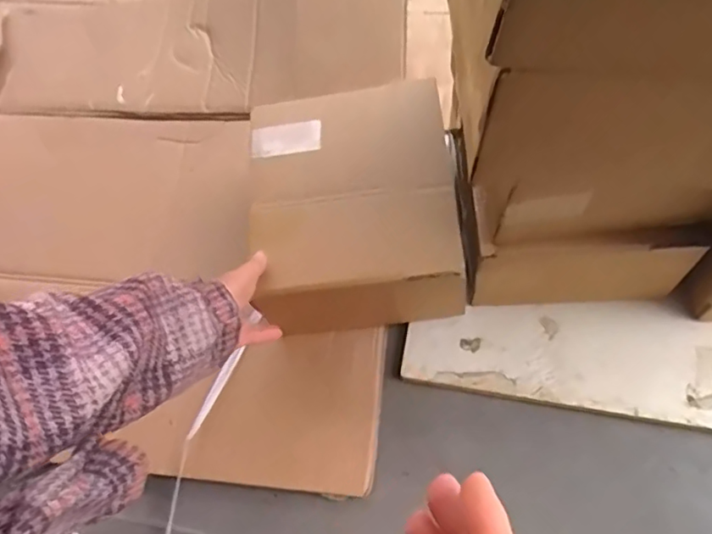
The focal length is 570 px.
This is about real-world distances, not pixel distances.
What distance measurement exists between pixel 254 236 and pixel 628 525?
50.6cm

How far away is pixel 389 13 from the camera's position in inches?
33.07

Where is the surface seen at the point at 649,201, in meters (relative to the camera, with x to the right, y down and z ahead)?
(0.272, -0.061, 0.531)

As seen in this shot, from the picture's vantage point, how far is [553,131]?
43.2 cm

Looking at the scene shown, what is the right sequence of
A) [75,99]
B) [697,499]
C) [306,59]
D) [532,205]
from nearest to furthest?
[532,205] → [697,499] → [306,59] → [75,99]

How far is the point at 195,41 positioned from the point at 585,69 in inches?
31.08

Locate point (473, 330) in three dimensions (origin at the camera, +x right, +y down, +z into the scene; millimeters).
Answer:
(143, 78, 699)

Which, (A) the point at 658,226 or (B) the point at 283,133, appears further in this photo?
(B) the point at 283,133

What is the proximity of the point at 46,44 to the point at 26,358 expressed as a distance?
35.12 inches

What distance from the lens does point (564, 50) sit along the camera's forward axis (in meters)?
0.364

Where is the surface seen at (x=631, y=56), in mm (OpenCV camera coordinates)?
(178, -136, 369)

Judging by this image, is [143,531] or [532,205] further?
[143,531]

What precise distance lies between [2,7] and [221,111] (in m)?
0.518

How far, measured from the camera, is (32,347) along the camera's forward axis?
13.87 inches

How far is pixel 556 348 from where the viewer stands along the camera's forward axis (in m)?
0.684

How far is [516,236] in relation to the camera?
598 mm

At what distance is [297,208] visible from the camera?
2.097 ft

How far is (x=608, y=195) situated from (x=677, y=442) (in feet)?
1.012

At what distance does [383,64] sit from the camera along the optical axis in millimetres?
844

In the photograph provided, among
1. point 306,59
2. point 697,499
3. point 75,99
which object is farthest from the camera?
point 75,99

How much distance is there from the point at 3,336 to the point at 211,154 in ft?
1.929

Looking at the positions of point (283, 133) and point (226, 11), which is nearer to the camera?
point (283, 133)

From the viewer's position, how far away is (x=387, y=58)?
0.839 metres
